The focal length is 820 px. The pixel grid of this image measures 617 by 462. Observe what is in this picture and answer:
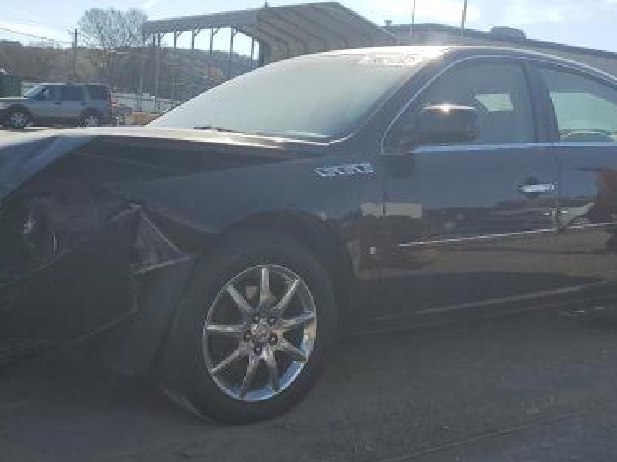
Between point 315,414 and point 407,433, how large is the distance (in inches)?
17.0

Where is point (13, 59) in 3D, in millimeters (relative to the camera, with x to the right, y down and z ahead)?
(-25945, -15094, 72518)

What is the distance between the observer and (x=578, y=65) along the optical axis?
526cm

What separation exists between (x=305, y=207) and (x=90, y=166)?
942 mm

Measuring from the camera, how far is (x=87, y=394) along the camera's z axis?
3753 millimetres

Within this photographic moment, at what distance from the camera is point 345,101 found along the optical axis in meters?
4.14

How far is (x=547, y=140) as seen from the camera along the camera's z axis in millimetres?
4695

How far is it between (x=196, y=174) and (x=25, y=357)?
3.23ft

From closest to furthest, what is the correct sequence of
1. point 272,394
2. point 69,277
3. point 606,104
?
point 69,277 < point 272,394 < point 606,104

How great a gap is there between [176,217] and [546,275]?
2366 mm

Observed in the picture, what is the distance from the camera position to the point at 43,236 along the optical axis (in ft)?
10.1

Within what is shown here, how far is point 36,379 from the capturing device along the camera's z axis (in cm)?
387

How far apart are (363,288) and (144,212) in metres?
1.16

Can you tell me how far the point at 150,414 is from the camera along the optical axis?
3600 mm

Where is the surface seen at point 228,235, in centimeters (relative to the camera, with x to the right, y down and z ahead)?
(-33, 2, 342)

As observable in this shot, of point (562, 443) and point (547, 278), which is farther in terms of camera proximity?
point (547, 278)

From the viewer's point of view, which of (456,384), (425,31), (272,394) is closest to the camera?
(272,394)

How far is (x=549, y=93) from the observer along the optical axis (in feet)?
15.9

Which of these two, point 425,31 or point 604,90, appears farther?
point 425,31

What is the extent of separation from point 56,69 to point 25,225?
79.5 m

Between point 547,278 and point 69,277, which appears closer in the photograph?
point 69,277

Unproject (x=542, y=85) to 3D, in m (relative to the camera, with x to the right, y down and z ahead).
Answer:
(1.34, -0.83, 4.83)

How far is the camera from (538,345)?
206 inches
